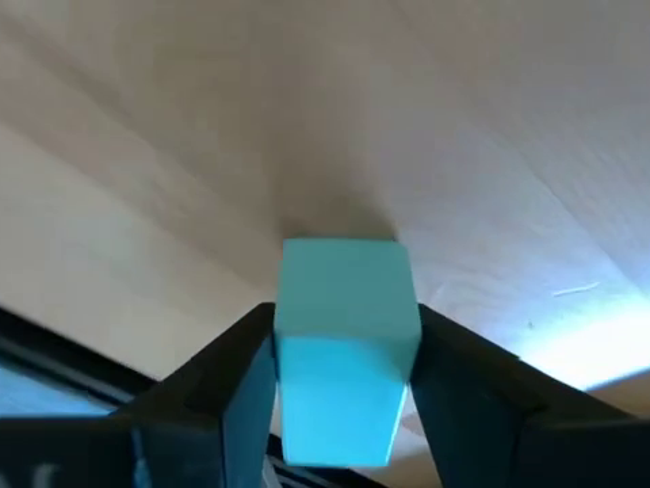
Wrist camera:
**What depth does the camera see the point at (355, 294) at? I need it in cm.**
10.0 cm

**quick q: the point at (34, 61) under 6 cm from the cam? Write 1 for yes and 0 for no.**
0

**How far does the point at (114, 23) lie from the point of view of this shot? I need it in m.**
0.083 m

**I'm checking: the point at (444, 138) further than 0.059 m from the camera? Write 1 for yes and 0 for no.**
1

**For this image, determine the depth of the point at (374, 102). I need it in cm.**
9.1 cm

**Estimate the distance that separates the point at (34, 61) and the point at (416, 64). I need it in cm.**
7.9 cm

